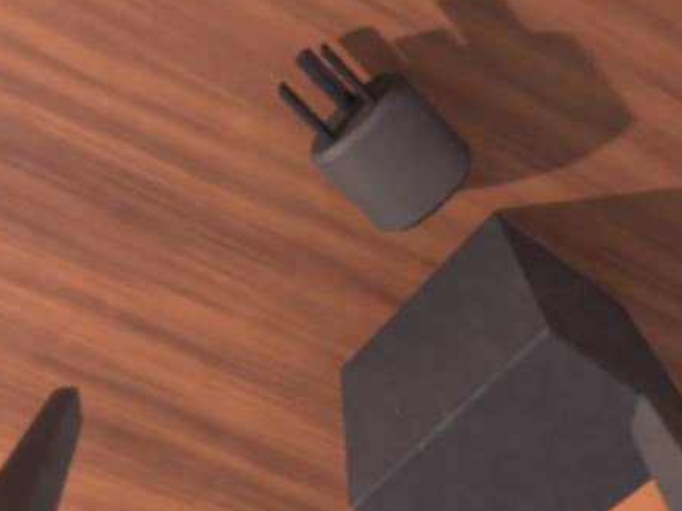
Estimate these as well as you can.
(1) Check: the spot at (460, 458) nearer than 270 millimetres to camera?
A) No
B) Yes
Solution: B
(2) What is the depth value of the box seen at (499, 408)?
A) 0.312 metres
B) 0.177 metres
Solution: B
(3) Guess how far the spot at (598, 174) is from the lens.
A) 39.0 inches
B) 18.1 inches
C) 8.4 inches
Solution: C
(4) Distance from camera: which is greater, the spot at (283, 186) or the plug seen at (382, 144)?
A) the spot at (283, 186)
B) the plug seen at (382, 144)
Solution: A
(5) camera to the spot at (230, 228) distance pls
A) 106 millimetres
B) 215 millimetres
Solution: B
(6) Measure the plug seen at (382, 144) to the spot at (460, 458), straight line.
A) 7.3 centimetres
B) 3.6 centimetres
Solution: A
